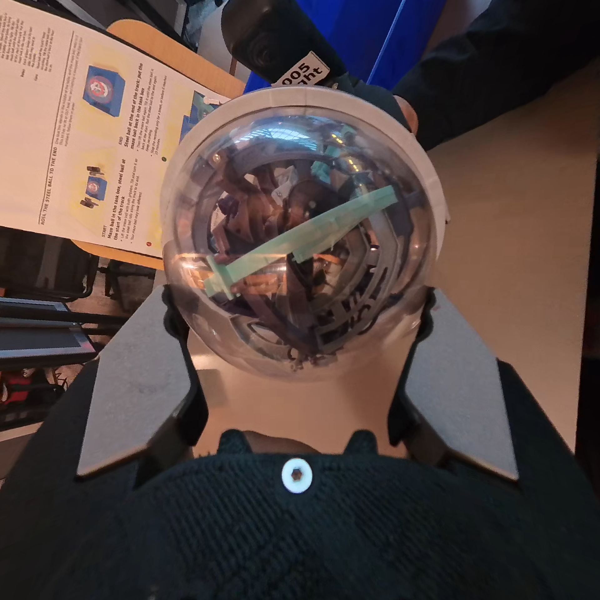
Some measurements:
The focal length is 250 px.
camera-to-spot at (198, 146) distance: 11.1 centimeters
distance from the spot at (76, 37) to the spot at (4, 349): 51.4 centimeters
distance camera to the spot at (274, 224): 10.7 centimeters
